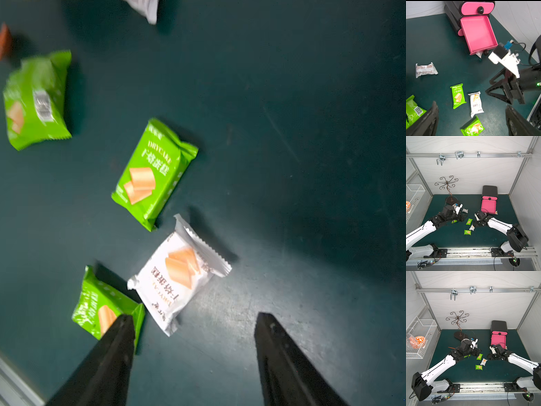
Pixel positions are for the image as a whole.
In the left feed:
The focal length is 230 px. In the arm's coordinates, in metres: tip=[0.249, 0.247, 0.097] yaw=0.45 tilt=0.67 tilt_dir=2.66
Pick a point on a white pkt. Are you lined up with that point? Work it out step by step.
White pkt: at (179, 275)
Spot straight below the gripper: (237, 278)
Gap right in the picture: about -0.042 m
Gap up in the picture: about 0.000 m
Picture right, in the arm's axes = (cos(yaw), sin(yaw)) = (cos(0.45), sin(0.45)) = (0.900, 0.435)
Picture up, in the arm's axes = (-sin(yaw), cos(yaw)) = (-0.435, 0.900)
Move = gap right * picture right + gap up * picture up = -0.042 * (0.900, 0.435) + 0.000 * (-0.435, 0.900) = (-0.038, -0.018) m
Goal = tip + move = (0.249, 0.247) + (-0.038, -0.018) = (0.211, 0.229) m
Distance to move = sqrt((-0.038)^2 + (-0.018)^2) = 0.042 m
Lined up (within 0.02 m)? 0.042 >= 0.02, so no
